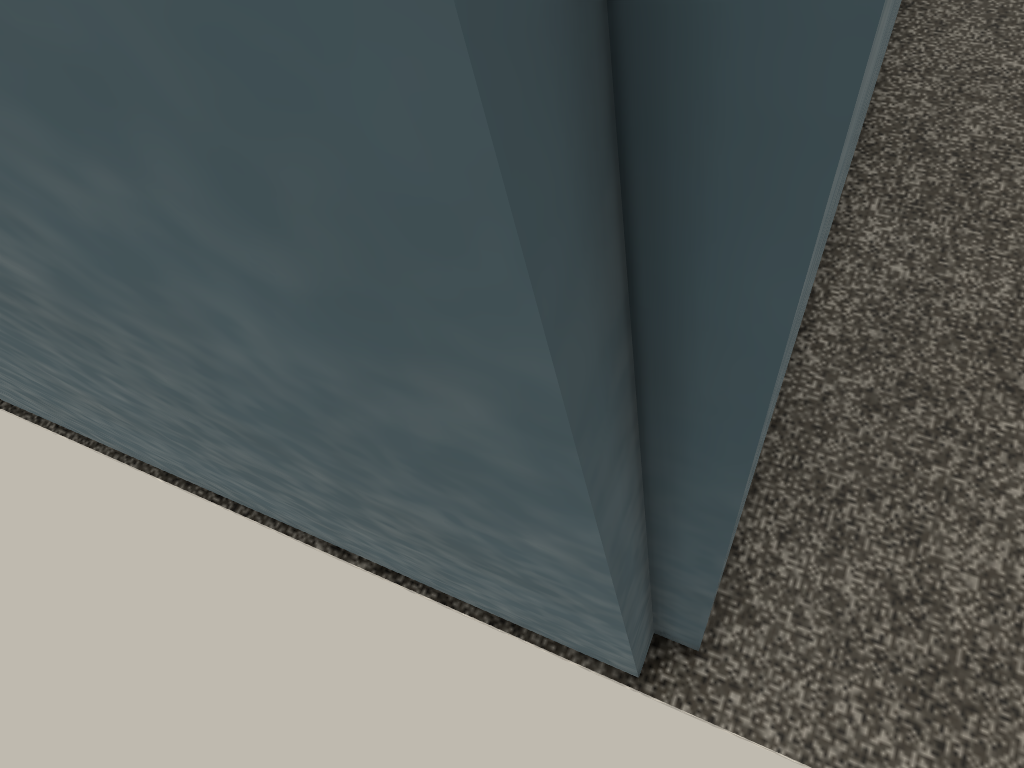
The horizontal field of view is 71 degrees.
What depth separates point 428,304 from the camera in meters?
0.284

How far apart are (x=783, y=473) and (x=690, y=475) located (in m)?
0.898

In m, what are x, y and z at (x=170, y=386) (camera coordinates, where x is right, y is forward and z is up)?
(-0.320, 0.673, -0.002)

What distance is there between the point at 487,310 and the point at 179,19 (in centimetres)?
13.0

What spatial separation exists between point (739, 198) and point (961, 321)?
141.3 centimetres

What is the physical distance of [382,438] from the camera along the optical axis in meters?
0.507

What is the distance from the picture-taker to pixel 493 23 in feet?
0.550

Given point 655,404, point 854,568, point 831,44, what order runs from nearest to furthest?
point 831,44
point 655,404
point 854,568

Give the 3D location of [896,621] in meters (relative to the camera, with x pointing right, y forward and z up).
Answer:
(0.645, 1.207, -0.399)

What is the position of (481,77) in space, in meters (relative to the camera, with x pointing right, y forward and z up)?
(-0.007, 0.170, 0.072)

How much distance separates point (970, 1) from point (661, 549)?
73.63 inches

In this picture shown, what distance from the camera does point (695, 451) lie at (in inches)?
19.91

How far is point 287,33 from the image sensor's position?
0.180 metres

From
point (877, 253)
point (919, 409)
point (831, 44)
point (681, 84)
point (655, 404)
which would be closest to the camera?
point (831, 44)

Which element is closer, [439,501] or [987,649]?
[439,501]

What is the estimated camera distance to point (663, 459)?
0.543m

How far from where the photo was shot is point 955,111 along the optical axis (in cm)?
168.2

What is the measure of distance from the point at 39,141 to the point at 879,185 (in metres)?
1.710

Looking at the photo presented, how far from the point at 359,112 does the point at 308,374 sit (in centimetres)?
27.0

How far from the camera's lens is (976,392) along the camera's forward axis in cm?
136.3

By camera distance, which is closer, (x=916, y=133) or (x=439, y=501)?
(x=439, y=501)

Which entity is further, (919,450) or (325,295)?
(919,450)

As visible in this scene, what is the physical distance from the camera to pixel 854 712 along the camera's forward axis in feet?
3.795
